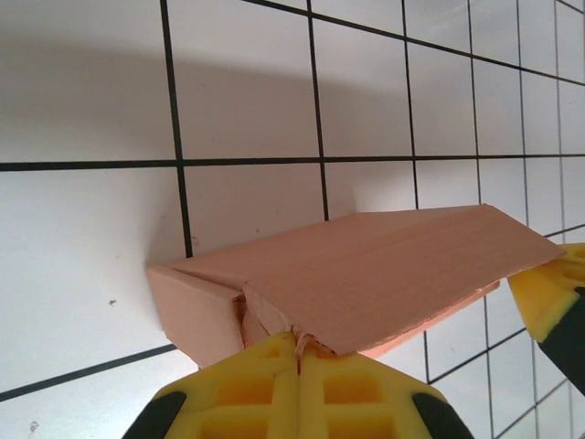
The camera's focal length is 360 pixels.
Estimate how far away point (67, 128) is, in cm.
17.0
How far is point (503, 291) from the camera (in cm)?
39.2
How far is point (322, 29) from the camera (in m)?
0.253
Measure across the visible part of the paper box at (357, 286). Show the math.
Actual span ≈ 19.0 cm
Edge pixels: (168, 336), (545, 238)
Apparent span = √((545 − 168)² + (336 − 238)²) = 390 px
